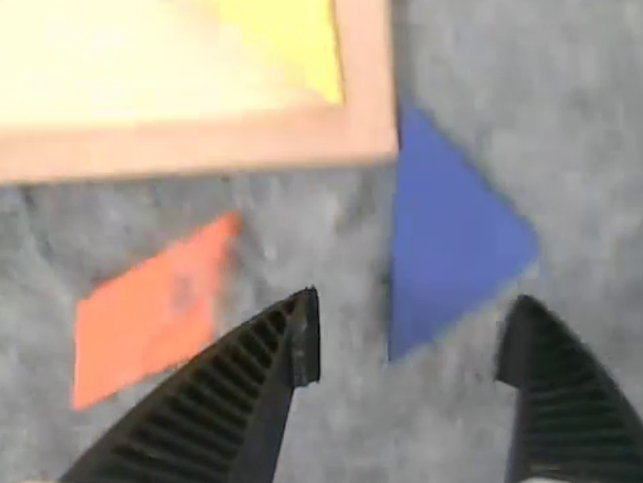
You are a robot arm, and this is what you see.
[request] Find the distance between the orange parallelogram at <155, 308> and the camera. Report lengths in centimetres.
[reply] 14.9 centimetres
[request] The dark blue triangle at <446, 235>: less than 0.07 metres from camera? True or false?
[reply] false
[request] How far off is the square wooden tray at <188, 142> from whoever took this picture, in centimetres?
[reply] 13.5 centimetres
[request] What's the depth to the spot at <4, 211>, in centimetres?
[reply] 15.1 centimetres
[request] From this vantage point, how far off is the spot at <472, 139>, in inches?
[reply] 5.2 inches
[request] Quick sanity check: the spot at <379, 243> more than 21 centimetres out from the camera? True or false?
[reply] false
